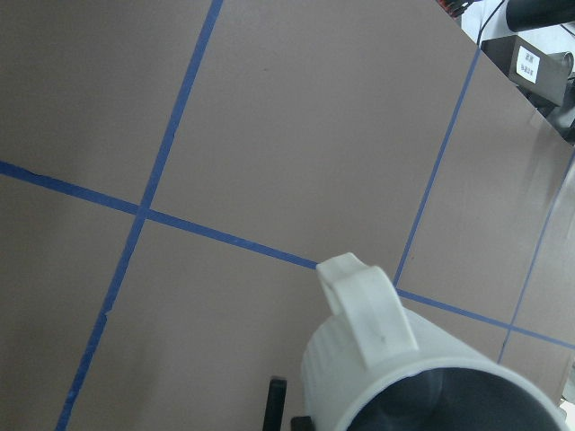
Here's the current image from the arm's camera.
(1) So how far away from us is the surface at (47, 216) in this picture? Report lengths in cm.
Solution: 35.8 cm.
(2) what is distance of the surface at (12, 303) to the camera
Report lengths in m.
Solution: 0.354 m.
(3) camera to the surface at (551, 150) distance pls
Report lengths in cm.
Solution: 83.4 cm.
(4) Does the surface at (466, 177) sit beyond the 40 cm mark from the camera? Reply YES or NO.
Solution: YES.
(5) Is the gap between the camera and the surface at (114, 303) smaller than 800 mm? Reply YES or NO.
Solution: YES.
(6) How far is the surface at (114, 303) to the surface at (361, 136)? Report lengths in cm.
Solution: 35.4 cm.
